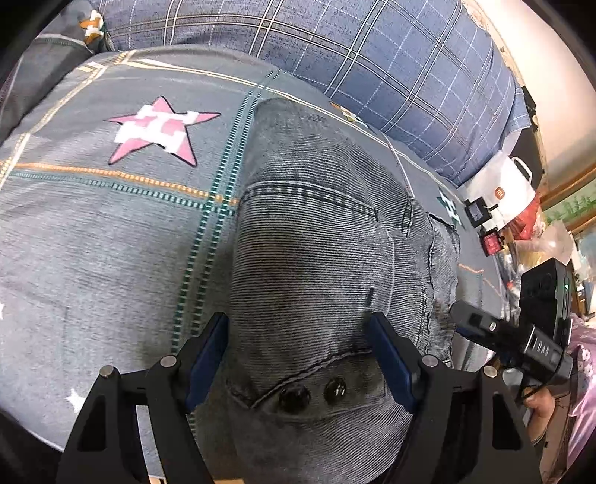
the point at x=142, y=225 camera range (inches): 4.6
camera range to the point at x=479, y=186 (inches): 19.6
the point at x=166, y=420 depth (from camera) (inches): 1.7
the point at x=472, y=275 compared to the point at x=197, y=104, nearer: point at x=197, y=104
